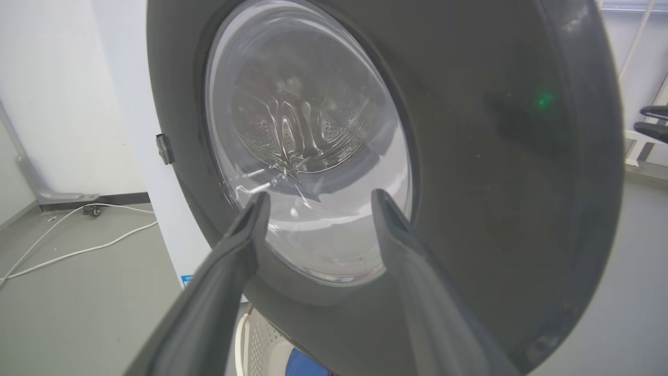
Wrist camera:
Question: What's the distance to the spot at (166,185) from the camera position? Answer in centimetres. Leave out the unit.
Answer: 45.0

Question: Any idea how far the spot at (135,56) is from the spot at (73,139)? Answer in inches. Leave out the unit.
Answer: 33.5

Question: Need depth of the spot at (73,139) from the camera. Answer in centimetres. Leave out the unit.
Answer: 89.1

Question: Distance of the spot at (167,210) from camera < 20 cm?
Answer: No.

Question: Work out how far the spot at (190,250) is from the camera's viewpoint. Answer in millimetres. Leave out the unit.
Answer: 529

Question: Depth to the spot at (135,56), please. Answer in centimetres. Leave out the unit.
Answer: 35.4

